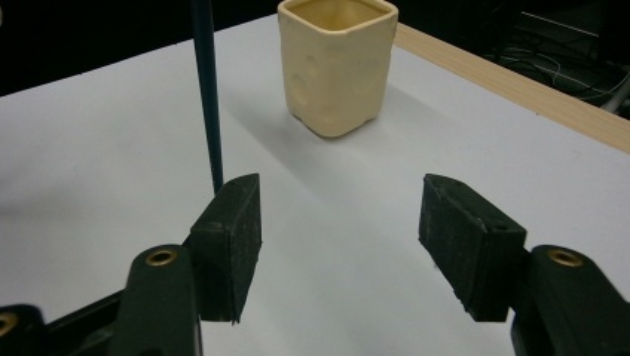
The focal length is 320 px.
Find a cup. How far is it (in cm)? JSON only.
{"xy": [338, 33], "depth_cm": 23.3}
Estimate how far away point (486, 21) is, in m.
1.595
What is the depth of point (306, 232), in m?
0.248
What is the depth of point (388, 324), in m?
0.201
